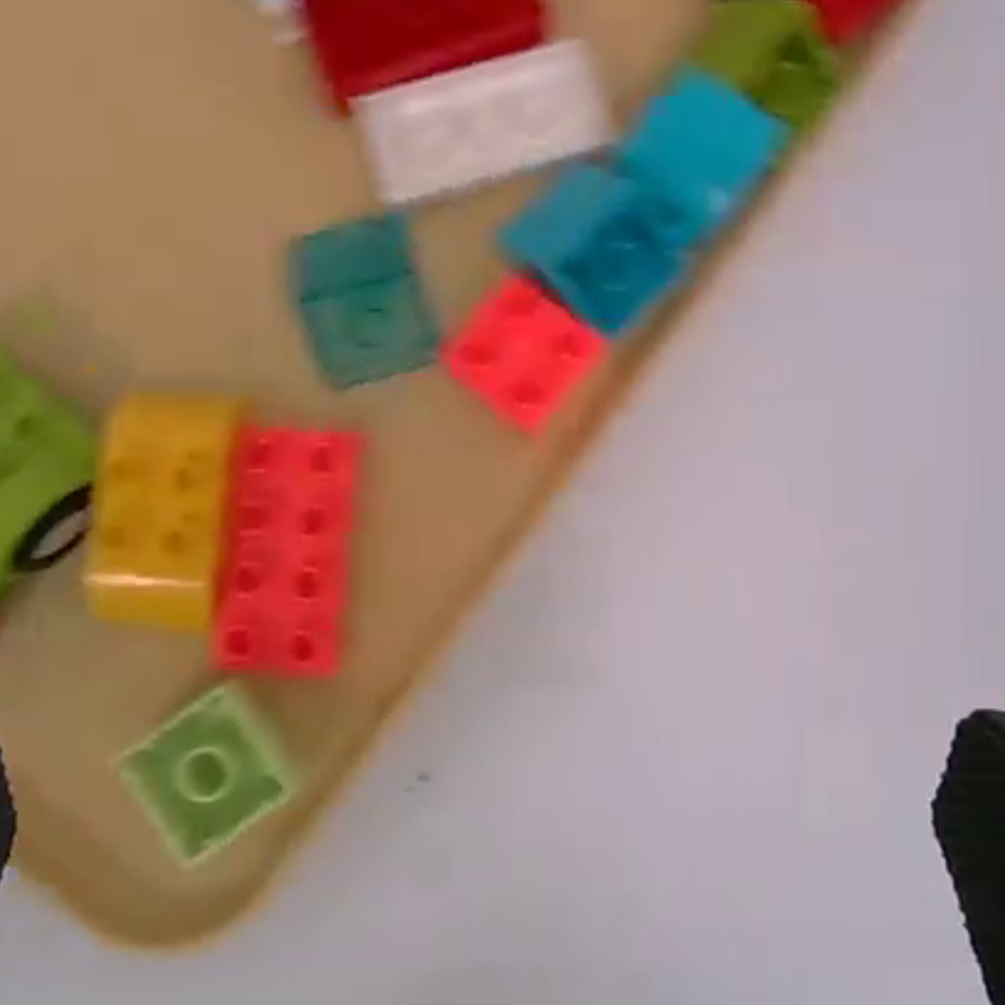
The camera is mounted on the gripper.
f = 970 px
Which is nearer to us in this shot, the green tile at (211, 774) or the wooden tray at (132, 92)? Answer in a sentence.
Of the green tile at (211, 774) and the wooden tray at (132, 92), nearest the camera position is the green tile.
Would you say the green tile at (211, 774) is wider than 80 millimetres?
No.
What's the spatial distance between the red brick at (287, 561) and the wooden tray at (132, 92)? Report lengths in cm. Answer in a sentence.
Taking depth into account, the red brick at (287, 561) and the wooden tray at (132, 92) are 14.6 centimetres apart.
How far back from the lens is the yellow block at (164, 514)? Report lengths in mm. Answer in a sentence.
The distance from the camera to the yellow block at (164, 514) is 246 millimetres.
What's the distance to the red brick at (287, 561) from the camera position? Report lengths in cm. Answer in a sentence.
Looking through the camera, the red brick at (287, 561) is about 25.4 centimetres away.
